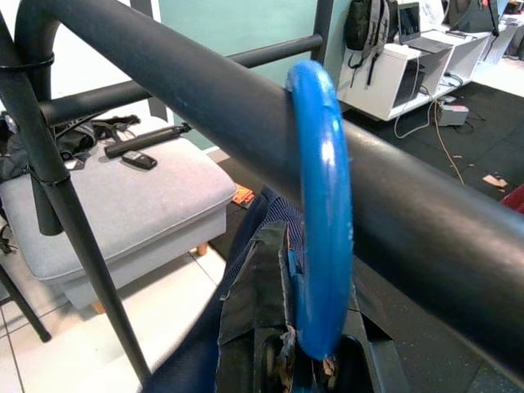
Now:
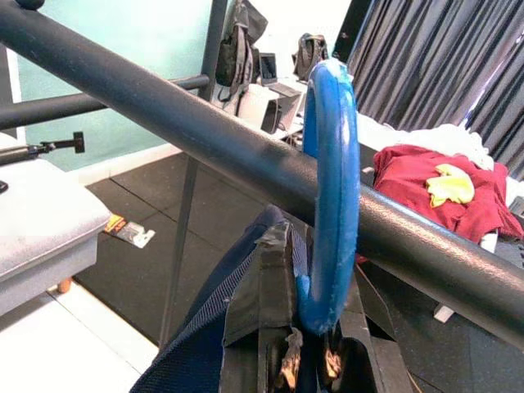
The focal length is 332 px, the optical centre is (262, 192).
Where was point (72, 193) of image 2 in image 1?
[205, 168]
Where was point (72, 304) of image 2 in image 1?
[207, 265]
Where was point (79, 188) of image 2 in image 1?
[211, 164]
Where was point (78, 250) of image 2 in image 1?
[210, 219]
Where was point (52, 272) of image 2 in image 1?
[190, 237]
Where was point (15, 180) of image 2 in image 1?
[162, 157]
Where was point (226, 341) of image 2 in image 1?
on the gripper
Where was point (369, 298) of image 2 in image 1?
on the gripper
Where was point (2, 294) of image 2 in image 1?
[154, 252]
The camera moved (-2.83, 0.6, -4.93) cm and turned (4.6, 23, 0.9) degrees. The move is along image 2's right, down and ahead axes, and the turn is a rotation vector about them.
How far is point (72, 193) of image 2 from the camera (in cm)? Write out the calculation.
Match in image 1: (205, 168)
Lens distortion: small
Without the rotation = (205, 168) rotated by (-4.6, -23, -0.9) degrees = (49, 195)
Shift in x = 49 − 72 = -23 px
Pixels from centre = 49 − 262 = -213 px
Depth = (focal length × move right − pixels from centre × move ahead) ÷ shift = (332 × (-2.83) − (-213) × (-4.93)) ÷ (-23) = (-939.56 − 1050.09) ÷ (-23) = -1989.65 ÷ (-23) = 86.5 cm
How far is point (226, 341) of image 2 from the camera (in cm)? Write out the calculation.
Match in image 1: it moves with the camera, so can't triangulate
Depth by eye ≈ 6.6 cm
